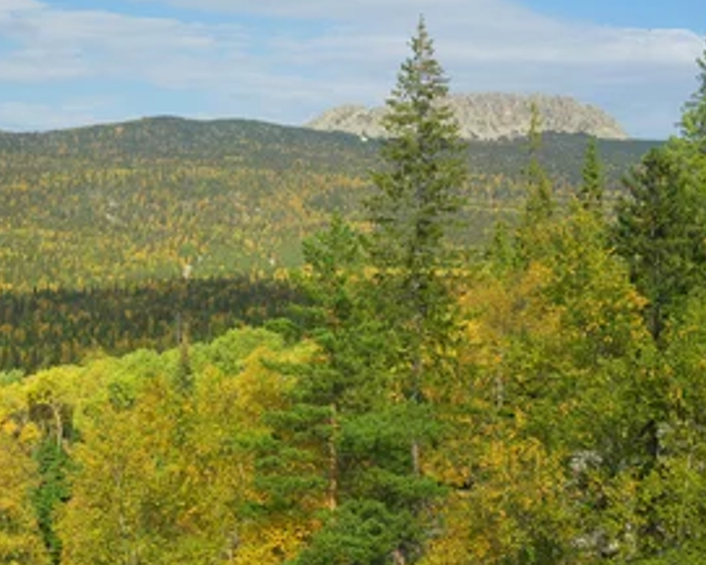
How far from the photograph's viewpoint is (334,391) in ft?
106

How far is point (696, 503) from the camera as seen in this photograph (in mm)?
23993

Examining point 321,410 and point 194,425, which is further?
point 194,425

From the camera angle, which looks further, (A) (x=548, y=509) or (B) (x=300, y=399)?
(B) (x=300, y=399)

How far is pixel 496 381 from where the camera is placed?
151 feet

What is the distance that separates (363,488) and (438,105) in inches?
646

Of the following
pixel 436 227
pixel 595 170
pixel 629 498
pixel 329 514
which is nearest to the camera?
pixel 629 498

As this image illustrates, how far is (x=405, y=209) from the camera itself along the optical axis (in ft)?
126

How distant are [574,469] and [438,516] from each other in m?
4.15

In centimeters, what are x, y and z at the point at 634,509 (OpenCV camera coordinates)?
(623, 506, 2454)

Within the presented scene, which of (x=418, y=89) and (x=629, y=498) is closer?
(x=629, y=498)

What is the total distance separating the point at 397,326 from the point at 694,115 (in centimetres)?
3987

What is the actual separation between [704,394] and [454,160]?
1638cm

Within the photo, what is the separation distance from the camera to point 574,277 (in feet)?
95.4

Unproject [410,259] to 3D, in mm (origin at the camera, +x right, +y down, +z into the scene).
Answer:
(1927, -791, 37399)

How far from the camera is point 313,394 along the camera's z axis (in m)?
32.5

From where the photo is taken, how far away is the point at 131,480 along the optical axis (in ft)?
140

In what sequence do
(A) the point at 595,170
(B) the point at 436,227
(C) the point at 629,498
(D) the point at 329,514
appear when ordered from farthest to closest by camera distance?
(A) the point at 595,170 > (B) the point at 436,227 > (D) the point at 329,514 > (C) the point at 629,498

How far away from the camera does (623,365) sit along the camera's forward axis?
26278mm

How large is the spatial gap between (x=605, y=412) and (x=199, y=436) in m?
19.3

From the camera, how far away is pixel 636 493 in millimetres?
24774

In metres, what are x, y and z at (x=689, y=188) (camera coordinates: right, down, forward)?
(13.60, -3.79, 45.21)

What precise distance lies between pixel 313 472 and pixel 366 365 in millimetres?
3974
